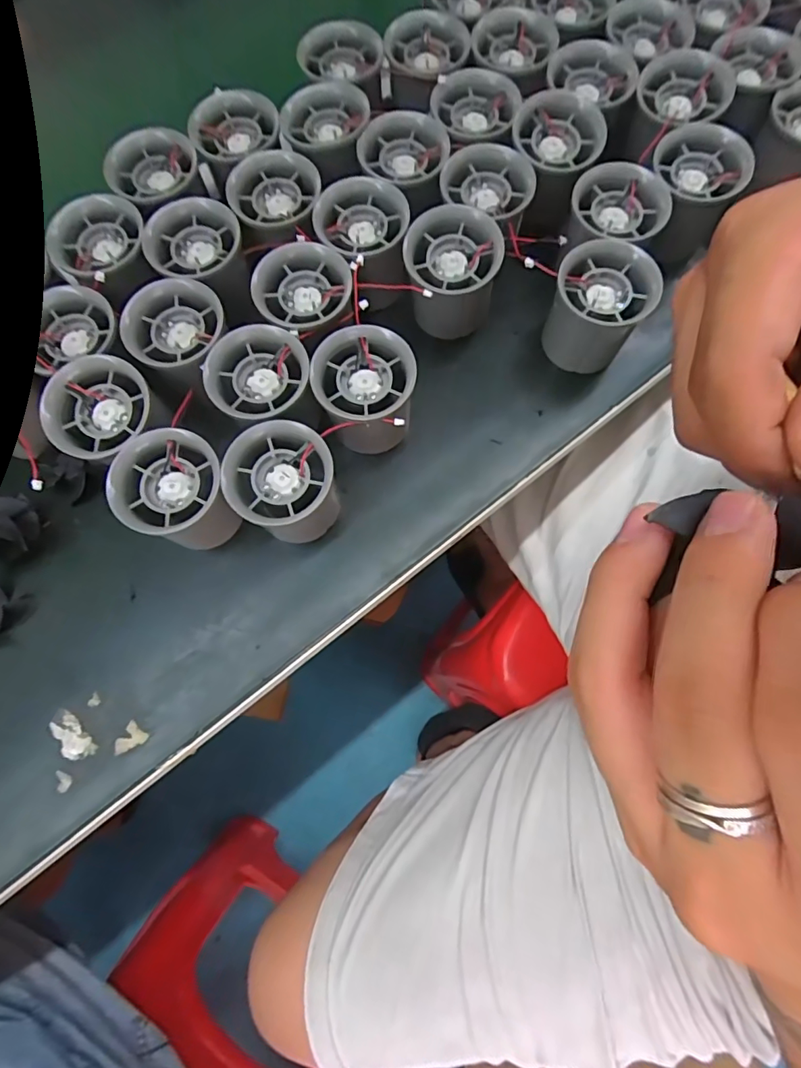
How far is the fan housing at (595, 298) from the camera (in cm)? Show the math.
Edge pixels: (602, 239), (602, 371)
Real size ≈ 8.0 cm
Size in pixels = 371 - 239 = 132 px
Focal length ≈ 490 px
Depth = focal length * real size / size in pixels = 490 * 8.0 / 132 = 29.7 cm
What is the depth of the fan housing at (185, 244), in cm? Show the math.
Edge pixels: (141, 241), (241, 241)
Real size ≈ 5.9 cm
Size in pixels = 241 - 141 = 100 px
Depth = focal length * real size / size in pixels = 490 * 5.9 / 100 = 28.9 cm
